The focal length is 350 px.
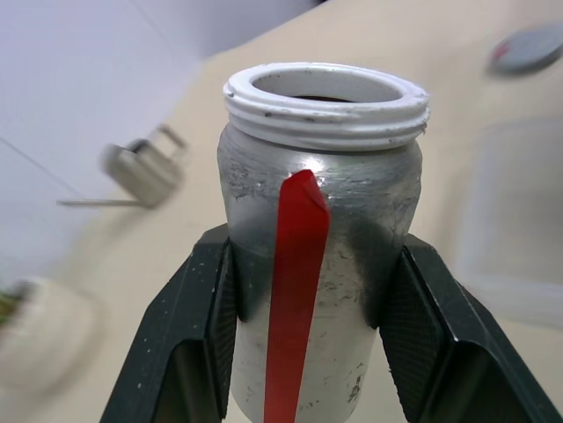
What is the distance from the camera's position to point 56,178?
0.611 meters

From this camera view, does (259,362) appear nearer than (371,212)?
No

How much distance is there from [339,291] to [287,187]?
0.079 feet

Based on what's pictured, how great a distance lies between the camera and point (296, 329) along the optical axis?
0.075 metres

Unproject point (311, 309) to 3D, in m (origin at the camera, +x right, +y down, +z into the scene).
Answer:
(0.006, 0.020, 0.071)

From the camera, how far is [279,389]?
8.7 centimetres

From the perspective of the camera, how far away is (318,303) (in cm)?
7.0

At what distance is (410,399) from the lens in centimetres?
7.0

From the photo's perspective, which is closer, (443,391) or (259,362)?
(443,391)

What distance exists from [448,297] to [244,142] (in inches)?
1.87

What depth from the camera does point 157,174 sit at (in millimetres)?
513

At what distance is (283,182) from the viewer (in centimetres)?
6.1

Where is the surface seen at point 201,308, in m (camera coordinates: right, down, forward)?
(-0.014, 0.017, 0.061)

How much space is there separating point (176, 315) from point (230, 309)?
0.053 ft

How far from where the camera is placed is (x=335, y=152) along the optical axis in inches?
2.38

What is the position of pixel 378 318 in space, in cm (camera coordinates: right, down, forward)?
(2.3, 2.6, 8.4)

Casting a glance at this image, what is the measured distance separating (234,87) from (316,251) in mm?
34

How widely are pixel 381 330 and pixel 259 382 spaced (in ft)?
0.112

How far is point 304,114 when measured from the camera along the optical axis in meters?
0.057

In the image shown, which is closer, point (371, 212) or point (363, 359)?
point (371, 212)
